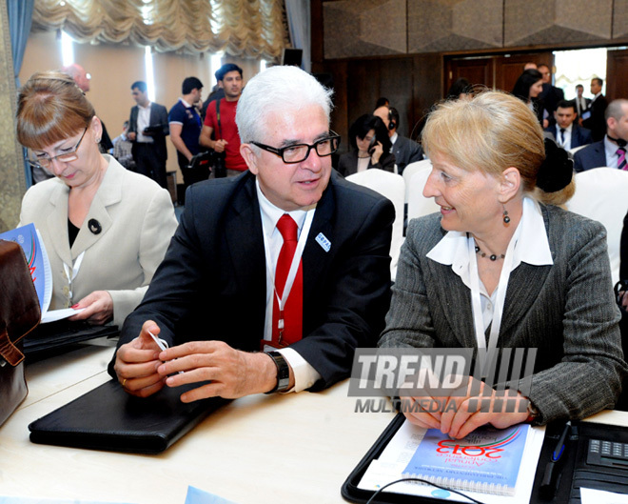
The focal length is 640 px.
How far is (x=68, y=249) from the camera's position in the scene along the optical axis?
2127 millimetres

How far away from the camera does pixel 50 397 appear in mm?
1422

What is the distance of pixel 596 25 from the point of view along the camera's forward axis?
931 centimetres

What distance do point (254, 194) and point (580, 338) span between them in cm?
94

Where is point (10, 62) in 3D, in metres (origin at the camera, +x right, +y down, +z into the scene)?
(-2.80, -1.75, 5.89)

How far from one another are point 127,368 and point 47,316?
48 centimetres

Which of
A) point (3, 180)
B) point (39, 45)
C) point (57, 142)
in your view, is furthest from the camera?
point (39, 45)

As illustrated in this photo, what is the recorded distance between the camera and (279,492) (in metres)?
1.00

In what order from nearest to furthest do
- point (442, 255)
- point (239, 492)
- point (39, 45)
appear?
1. point (239, 492)
2. point (442, 255)
3. point (39, 45)

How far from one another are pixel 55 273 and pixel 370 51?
9.53m

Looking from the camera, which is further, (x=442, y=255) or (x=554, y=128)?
(x=554, y=128)

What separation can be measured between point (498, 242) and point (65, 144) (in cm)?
139

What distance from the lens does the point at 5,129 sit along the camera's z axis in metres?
5.80

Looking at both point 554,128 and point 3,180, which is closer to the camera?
point 3,180

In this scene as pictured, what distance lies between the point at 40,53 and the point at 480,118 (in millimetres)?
6925

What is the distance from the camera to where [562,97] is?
305 inches

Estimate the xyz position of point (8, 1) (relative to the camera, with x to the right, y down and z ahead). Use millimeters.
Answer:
(-3061, -2504, 6383)

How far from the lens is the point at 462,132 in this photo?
4.76 ft

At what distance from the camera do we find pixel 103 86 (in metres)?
8.04

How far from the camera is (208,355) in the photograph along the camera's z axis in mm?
1271

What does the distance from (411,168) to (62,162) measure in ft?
9.12

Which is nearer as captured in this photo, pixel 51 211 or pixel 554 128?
pixel 51 211

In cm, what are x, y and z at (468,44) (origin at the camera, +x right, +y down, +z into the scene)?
(246, -330, 1014)
